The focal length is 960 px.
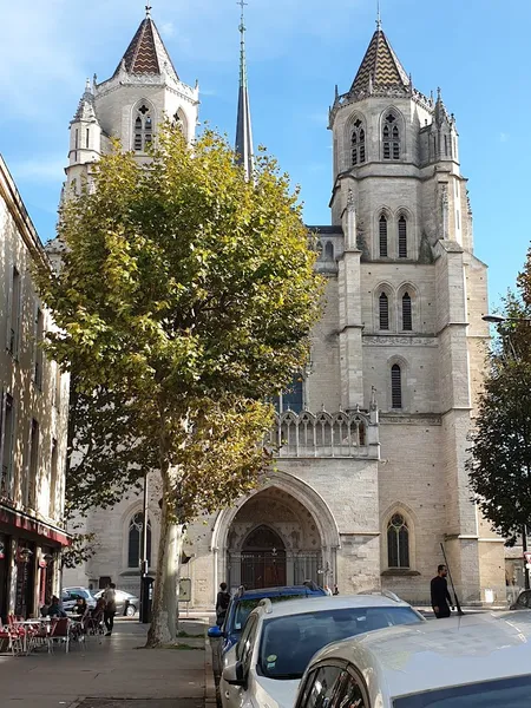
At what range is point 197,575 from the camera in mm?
34469

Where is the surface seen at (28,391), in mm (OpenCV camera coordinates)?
(-5251, 825, 21266)

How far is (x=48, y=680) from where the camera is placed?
44.4 feet

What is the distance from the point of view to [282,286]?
20.0 meters

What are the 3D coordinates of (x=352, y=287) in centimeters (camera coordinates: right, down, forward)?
(372, -286, 4106)

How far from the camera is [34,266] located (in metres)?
20.5

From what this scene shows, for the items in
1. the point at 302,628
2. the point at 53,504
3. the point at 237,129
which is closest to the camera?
the point at 302,628

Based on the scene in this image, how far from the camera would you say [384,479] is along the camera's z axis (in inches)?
1558

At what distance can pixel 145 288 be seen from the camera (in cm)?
1903

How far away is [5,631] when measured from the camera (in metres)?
16.9

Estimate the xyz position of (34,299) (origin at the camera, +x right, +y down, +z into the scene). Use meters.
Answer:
(-5.38, -1.28, 22.36)

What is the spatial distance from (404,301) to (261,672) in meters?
36.8

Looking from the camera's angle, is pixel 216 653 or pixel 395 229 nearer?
pixel 216 653

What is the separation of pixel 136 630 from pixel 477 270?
918 inches

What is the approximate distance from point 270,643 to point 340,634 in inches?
21.3

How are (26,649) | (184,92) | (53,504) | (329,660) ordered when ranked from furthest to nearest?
(184,92), (53,504), (26,649), (329,660)

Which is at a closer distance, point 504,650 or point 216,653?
point 504,650

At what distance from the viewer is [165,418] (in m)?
20.0

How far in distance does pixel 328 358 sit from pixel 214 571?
1117cm

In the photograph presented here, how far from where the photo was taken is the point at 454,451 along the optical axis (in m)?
38.7

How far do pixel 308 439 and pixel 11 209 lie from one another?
1907cm

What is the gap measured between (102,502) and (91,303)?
11.3 meters

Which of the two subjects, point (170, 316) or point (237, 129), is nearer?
point (170, 316)
